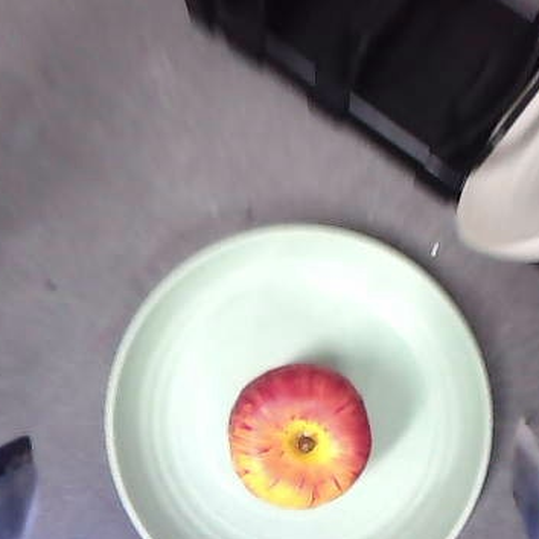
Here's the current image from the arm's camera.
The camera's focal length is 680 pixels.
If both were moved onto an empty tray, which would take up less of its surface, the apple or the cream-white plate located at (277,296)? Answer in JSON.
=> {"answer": "the apple"}
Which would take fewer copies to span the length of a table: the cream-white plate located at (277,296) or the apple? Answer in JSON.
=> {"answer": "the cream-white plate"}
